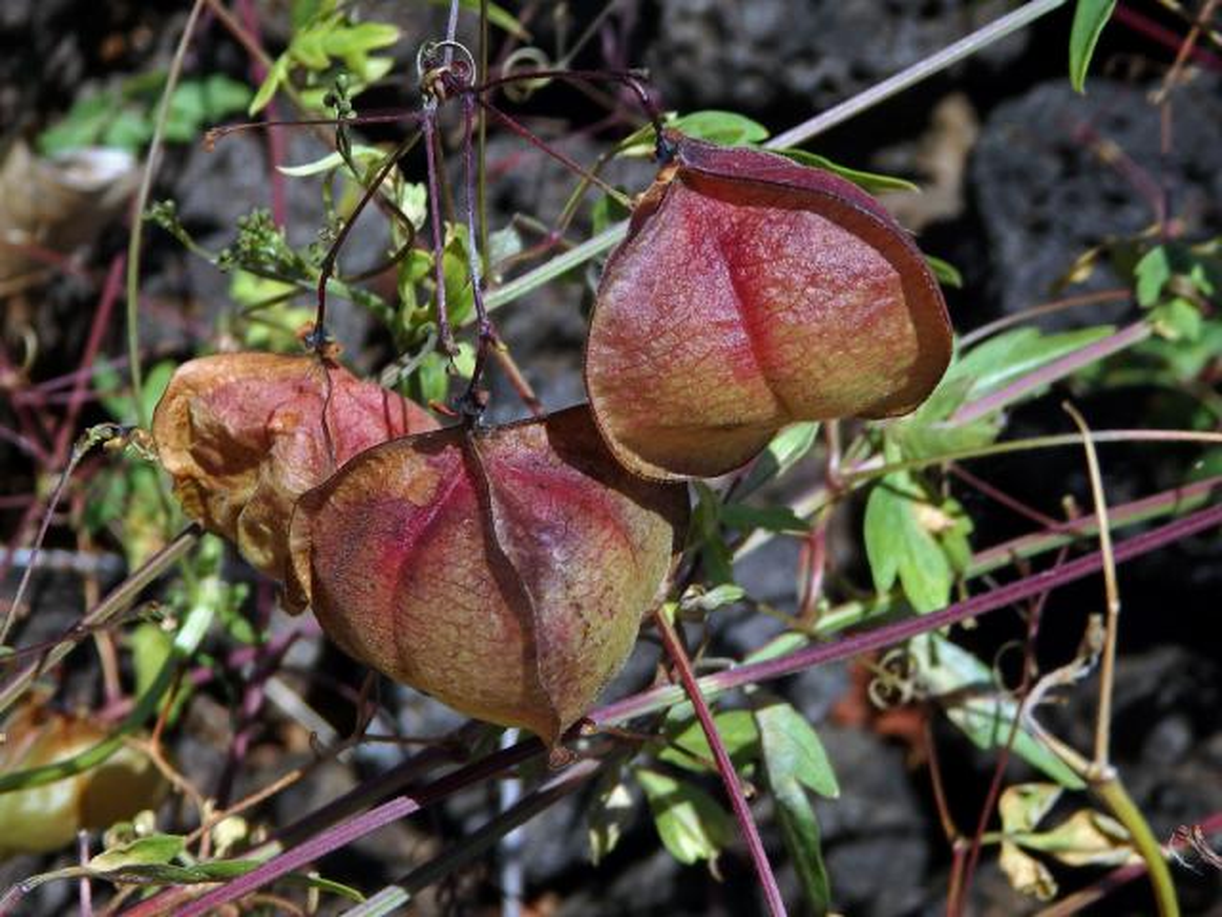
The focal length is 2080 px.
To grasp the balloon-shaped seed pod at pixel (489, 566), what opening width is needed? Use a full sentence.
The width across the balloon-shaped seed pod at pixel (489, 566) works out to 2.9 centimeters.

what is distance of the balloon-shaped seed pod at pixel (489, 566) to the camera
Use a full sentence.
The range from the camera to the balloon-shaped seed pod at pixel (489, 566) is 15.9 centimeters.

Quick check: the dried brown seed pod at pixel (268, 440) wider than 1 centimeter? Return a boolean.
True

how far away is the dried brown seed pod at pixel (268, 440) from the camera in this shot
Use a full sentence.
The camera is separated from the dried brown seed pod at pixel (268, 440) by 17.5 centimeters.

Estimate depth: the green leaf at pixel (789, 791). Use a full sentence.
The distance from the camera to the green leaf at pixel (789, 791) is 20.7 centimeters.

